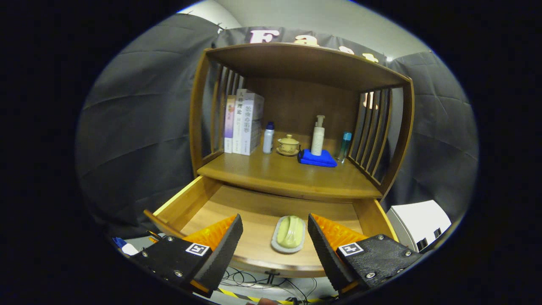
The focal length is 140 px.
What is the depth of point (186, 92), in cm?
71.2
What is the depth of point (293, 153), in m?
0.520
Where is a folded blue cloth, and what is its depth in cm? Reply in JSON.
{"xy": [317, 159], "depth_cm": 47.6}
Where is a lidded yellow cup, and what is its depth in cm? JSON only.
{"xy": [288, 144], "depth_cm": 50.2}
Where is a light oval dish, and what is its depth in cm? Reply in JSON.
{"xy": [279, 245], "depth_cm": 24.3}
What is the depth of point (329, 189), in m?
0.319
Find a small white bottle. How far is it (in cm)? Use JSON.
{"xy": [268, 137], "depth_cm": 50.5}
